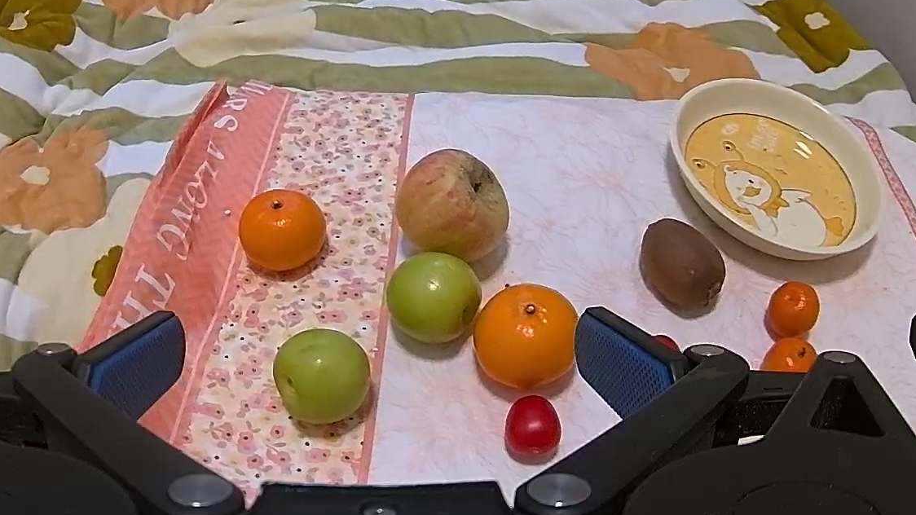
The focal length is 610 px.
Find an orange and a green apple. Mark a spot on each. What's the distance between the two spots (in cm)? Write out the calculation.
Orange: pixel (523, 334), depth ≈ 31.4 cm
Green apple: pixel (433, 290), depth ≈ 34.0 cm
Offset across the image ≈ 5.1 cm
Depth offset = 34.0 - 31.4 = 2.6 cm
Distance = √(offset across the image² + depth offset²) = √(5.1² + 2.6²) = 5.7 cm
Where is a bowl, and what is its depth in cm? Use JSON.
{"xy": [768, 161], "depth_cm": 43.9}
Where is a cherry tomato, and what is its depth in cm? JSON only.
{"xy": [533, 430], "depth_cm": 29.5}
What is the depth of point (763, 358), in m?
0.314
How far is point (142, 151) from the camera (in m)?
0.826
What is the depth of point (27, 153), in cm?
82.2
